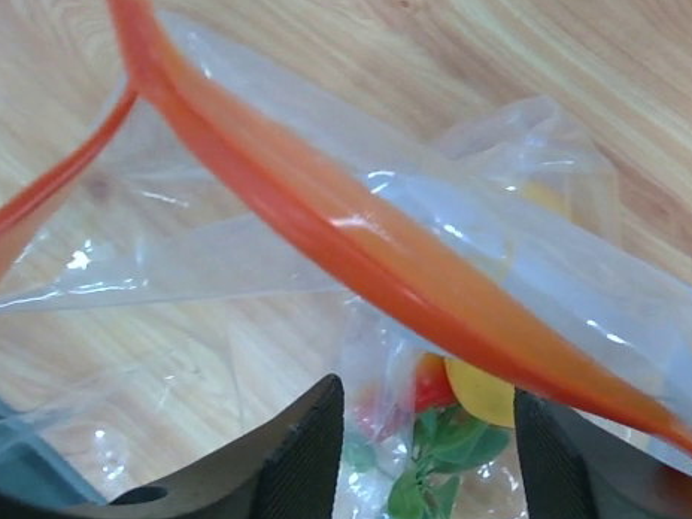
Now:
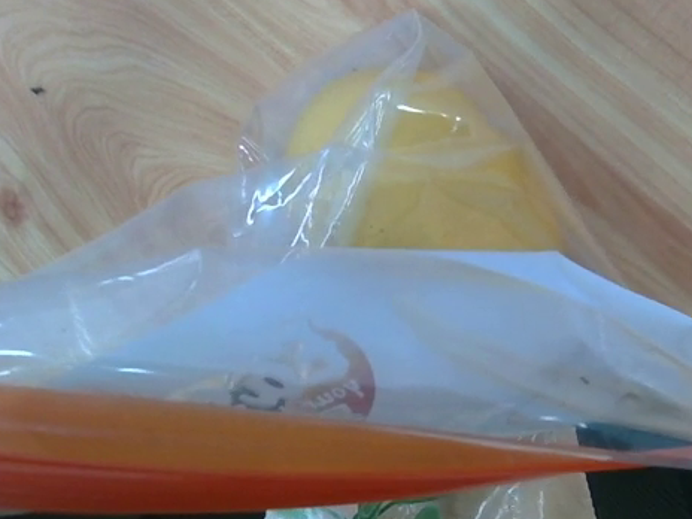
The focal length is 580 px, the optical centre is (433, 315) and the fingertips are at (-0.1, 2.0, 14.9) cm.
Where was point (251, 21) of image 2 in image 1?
[311, 35]
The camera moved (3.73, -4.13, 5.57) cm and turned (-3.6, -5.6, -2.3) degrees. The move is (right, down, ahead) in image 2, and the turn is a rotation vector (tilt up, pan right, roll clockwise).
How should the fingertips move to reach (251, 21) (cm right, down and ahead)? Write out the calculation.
Same point in image 1: (311, 35)
Lens distortion: small
With the camera's turn undone = (311, 35) rotated by (3.6, 5.6, 2.3) degrees = (378, -10)
Parallax in x = 378 − 251 = 127 px
Pixels from centre = 378 − 433 = -55 px
Depth = (focal length × move right − pixels from centre × move ahead) / parallax = (580 × 3.73 − (-55) × 5.57) / 127 = (2163.4 − (-306.35)) / 127 = 2469.75 / 127 = 19.4 cm
Right of the camera ≈ -6.2 cm
Down from the camera ≈ -10.0 cm
Offset = (right, down, depth) − fingertips = (-6.2, -10.0, 19.4) − (-0.1, 2.0, 14.9) = (-6.1, -12.0, 4.5) cm
Between the fingers? no
